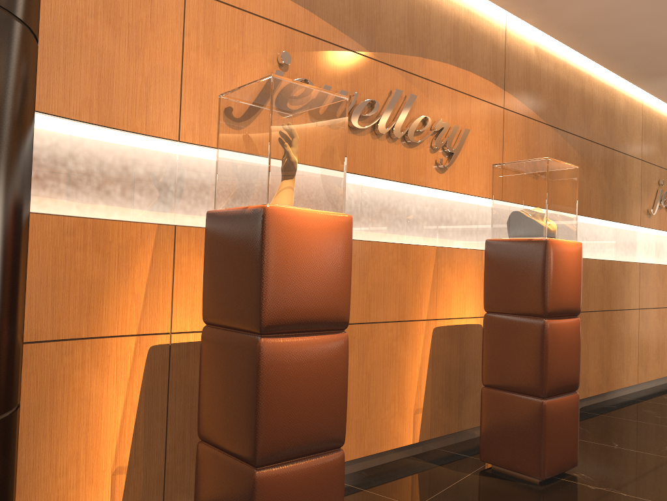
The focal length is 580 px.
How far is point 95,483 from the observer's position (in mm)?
2500

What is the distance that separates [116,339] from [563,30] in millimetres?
4270

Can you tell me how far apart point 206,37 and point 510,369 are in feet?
8.66

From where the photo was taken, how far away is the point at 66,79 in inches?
94.3

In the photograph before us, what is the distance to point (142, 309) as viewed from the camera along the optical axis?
8.71ft

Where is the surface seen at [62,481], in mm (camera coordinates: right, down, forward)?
(-1122, 957, 2394)

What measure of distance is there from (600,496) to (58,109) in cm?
348

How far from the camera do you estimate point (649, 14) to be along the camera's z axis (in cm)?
447

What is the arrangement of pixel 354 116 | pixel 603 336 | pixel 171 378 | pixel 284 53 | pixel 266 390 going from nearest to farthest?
pixel 266 390, pixel 171 378, pixel 284 53, pixel 354 116, pixel 603 336

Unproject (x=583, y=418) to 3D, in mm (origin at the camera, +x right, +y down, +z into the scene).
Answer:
(2251, 1507, 5191)

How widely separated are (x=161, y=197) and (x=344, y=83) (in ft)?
4.58

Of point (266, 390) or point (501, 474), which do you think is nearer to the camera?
point (266, 390)

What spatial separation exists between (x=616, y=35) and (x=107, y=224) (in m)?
4.45

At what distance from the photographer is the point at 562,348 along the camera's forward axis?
11.8 feet

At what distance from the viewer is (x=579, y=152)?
5491 mm

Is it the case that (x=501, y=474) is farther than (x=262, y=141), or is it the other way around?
(x=501, y=474)

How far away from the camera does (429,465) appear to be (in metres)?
3.79

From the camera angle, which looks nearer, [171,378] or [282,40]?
[171,378]

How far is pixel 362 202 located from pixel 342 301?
1327mm

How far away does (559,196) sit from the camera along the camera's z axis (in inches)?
144

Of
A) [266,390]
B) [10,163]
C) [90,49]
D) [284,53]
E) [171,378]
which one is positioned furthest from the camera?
[284,53]

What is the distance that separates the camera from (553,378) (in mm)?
3529

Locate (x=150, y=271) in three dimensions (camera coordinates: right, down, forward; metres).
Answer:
(-0.85, 0.10, 2.68)
